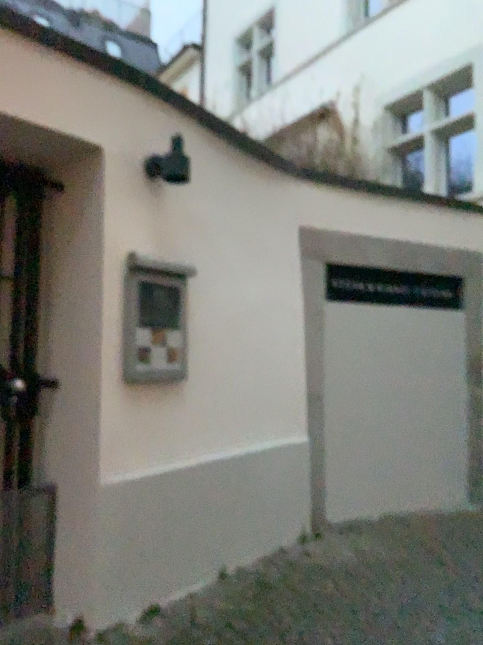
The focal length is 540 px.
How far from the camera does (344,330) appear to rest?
402 cm

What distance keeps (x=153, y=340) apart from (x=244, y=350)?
2.60 feet

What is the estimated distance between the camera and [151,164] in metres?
2.56

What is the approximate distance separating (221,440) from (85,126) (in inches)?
68.2

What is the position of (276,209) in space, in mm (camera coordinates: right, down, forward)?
(244, -714, 3662)

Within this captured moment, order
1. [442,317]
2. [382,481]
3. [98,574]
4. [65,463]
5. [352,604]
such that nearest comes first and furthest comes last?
[98,574] < [65,463] < [352,604] < [382,481] < [442,317]

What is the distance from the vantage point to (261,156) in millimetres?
3576

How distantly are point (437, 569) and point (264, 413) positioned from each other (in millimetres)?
1353

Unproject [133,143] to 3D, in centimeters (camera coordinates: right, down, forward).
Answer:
(-51, -81, 257)

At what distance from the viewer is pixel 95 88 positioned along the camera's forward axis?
7.97 ft

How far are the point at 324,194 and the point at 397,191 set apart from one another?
2.71 ft

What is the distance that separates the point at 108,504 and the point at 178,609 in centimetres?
64

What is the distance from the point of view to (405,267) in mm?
4332

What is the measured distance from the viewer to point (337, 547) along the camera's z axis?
3443mm

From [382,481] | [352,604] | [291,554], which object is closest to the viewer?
[352,604]

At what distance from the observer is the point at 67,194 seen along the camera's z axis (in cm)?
266

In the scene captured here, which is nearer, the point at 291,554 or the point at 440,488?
the point at 291,554

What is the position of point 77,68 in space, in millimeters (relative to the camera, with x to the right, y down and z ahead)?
(-706, -1073, 2365)

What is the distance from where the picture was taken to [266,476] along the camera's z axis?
3264 mm

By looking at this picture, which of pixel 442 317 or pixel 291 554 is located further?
pixel 442 317

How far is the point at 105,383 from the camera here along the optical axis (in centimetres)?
238

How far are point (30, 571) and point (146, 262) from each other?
4.91ft

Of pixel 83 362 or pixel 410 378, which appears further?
pixel 410 378
